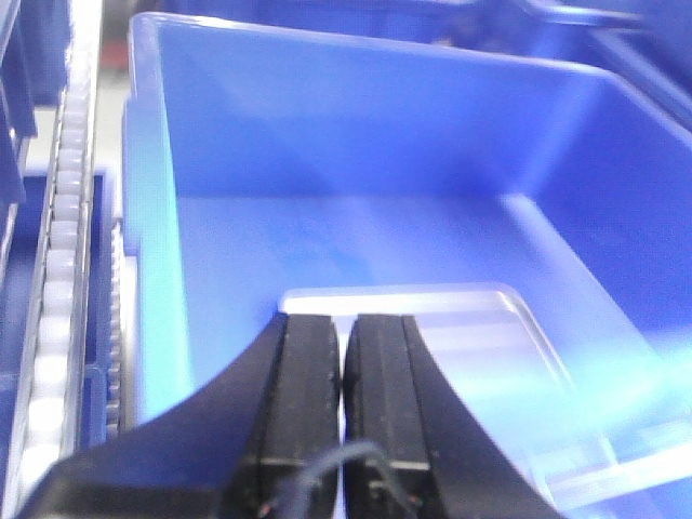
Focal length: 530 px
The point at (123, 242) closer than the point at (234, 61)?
Yep
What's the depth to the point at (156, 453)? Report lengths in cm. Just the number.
6.7
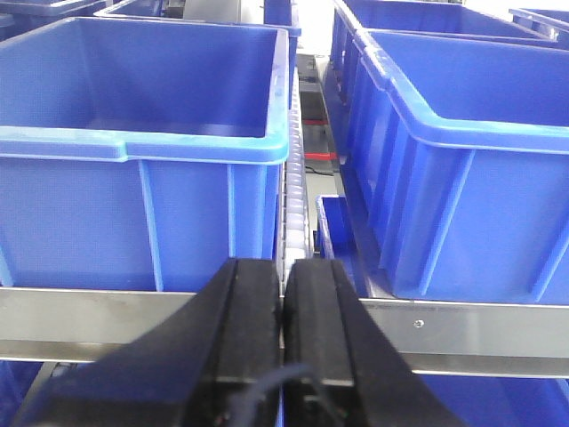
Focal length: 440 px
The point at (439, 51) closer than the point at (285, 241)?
Nope
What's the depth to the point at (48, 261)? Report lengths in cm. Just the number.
37.1
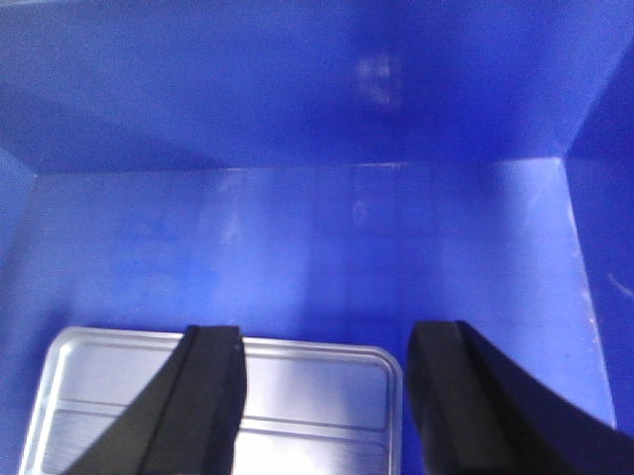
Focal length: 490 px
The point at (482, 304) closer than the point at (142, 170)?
Yep
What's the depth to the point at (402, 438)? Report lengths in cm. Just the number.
29.1
